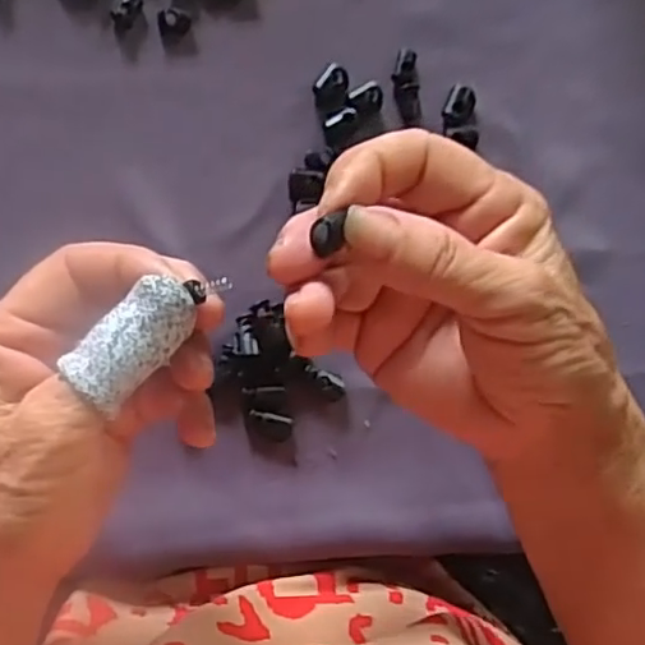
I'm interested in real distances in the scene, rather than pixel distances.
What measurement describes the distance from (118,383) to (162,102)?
0.530 ft

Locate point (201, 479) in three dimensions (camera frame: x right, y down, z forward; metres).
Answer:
(-0.056, 0.072, 0.331)

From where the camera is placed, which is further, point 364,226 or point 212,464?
point 212,464

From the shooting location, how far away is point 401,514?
350 mm

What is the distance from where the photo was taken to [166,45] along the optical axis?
33.2 centimetres

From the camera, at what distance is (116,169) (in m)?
0.325

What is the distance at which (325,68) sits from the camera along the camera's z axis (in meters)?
0.345

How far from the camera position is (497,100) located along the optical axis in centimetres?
36.9

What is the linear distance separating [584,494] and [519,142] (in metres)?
0.173

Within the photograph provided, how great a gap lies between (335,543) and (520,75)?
0.232m

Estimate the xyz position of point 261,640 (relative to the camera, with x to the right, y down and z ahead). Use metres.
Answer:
(-0.026, 0.133, 0.297)

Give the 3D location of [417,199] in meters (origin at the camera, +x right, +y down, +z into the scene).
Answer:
(0.029, -0.038, 0.254)

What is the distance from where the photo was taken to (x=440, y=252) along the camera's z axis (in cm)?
22.9

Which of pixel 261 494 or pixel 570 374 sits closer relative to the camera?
pixel 570 374

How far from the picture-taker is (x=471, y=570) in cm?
43.4

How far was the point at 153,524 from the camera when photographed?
0.325 m

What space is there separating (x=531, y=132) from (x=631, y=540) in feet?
0.628

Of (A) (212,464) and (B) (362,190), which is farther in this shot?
(A) (212,464)

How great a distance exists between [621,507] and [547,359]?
7.2 cm

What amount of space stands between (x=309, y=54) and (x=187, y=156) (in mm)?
70

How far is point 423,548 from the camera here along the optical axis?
352mm
